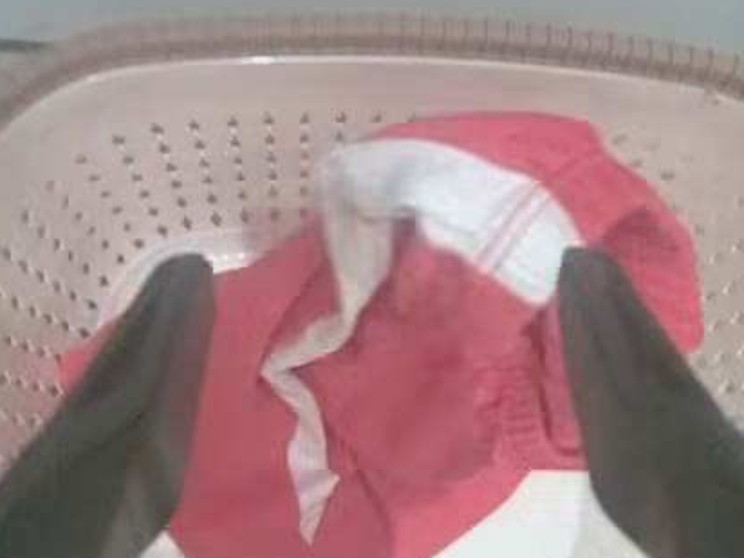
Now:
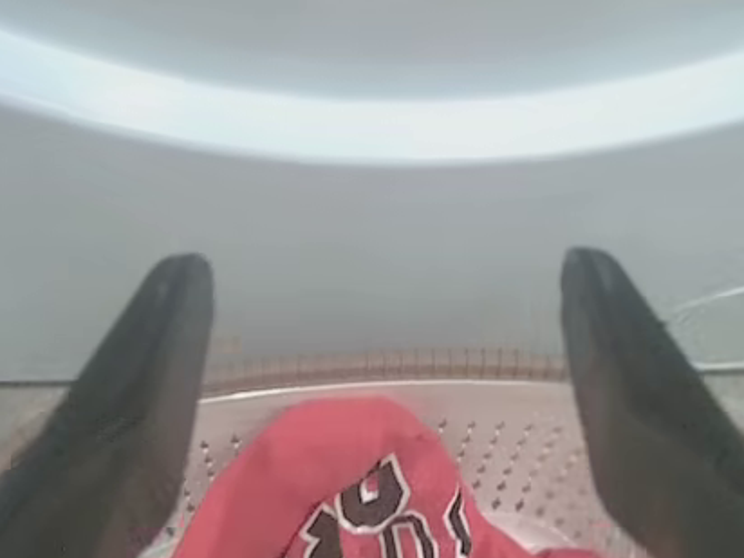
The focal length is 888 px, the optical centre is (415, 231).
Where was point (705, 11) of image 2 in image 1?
out of view
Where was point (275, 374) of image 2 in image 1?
[324, 35]
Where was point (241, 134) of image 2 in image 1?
out of view
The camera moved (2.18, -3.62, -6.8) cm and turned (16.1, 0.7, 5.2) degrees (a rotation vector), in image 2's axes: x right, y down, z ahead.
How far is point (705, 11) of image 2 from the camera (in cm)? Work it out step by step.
Same point in image 1: out of view, so can't triangulate
Depth by eye: about 28.1 cm
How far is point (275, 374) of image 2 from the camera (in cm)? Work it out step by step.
Same point in image 1: (324, 35)
Lens distortion: small
Without the rotation = (324, 35) rotated by (-16.1, -0.7, -5.2) degrees = (309, 297)
Parallax in y = 297 - 374 = -77 px
Pixels from centre = 297 - 231 = 66 px
Depth = (focal length * move down - pixels from centre * move ahead) / parallax = (888 * (-3.62) - 66 * (-6.8)) / (-77) = (-3214.56 - (-448.8)) / (-77) = -2765.76 / (-77) = 35.9 cm
